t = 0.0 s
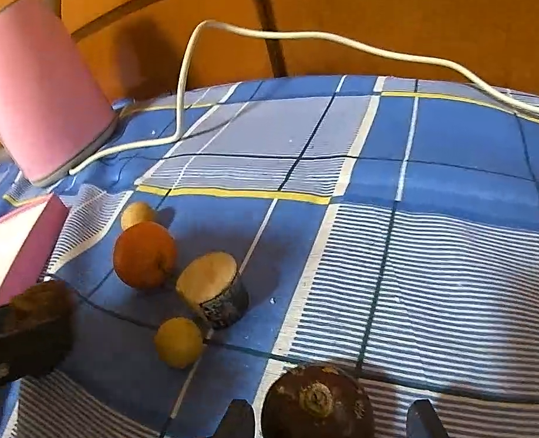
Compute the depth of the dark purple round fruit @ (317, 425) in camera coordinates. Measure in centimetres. About 10.8 cm.
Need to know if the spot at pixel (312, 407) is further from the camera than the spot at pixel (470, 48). No.
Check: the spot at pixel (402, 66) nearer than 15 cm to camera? No.
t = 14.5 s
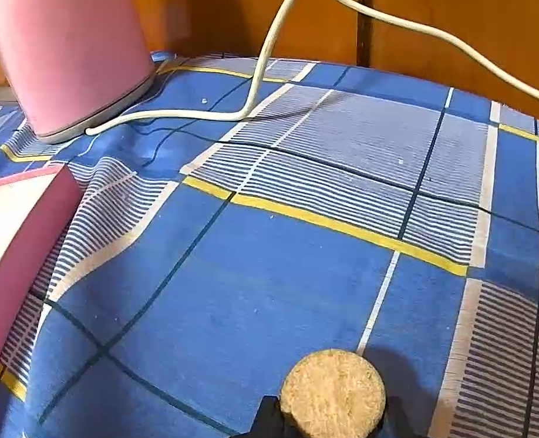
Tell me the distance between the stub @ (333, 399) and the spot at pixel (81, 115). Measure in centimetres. About 32.2 cm.
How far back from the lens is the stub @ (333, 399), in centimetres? About 9.8 cm.
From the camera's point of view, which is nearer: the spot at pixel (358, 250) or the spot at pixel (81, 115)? The spot at pixel (358, 250).
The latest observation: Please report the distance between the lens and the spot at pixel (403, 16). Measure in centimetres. About 29.3 cm.
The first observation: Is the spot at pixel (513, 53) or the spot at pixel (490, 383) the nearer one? The spot at pixel (490, 383).
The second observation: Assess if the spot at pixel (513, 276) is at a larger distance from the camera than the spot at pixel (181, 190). No.
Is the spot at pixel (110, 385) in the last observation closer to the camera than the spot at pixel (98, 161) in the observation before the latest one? Yes.
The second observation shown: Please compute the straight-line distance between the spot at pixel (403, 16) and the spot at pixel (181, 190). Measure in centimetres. About 26.3 cm.
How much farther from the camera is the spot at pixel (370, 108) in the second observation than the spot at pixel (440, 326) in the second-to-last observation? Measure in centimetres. 11.9 cm.
